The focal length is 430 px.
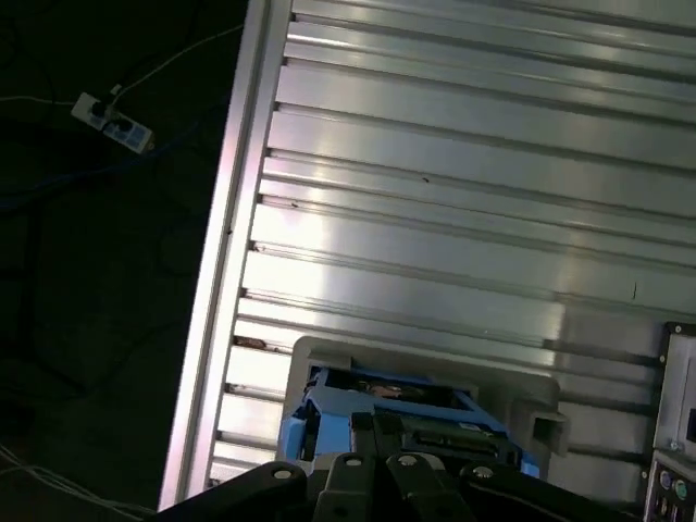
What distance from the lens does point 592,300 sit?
1.157 ft

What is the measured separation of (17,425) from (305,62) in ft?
4.458

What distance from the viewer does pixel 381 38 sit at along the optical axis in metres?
0.366

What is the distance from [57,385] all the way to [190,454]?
1.089m

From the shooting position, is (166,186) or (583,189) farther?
(166,186)

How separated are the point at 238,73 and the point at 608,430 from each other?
1.401 ft

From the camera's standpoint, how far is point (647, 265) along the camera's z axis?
0.354 metres

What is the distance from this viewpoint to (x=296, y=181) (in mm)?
365

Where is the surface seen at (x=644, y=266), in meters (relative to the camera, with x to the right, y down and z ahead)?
(0.246, 0.000, 0.352)

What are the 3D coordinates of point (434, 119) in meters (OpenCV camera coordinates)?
(0.074, -0.125, 0.362)

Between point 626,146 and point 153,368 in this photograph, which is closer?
point 626,146

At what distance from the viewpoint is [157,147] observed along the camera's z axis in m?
1.208

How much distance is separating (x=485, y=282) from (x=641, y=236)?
13.6 cm

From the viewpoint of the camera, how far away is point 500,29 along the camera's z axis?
1.192ft

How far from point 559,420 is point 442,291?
4.97 inches

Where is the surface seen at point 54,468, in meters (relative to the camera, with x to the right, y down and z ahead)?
(-0.815, 0.563, 1.192)

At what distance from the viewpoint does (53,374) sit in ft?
3.921

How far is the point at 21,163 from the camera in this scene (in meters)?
1.221

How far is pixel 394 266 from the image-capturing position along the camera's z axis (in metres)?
0.359

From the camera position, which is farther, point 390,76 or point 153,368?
point 153,368

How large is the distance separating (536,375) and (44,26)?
156.6 cm
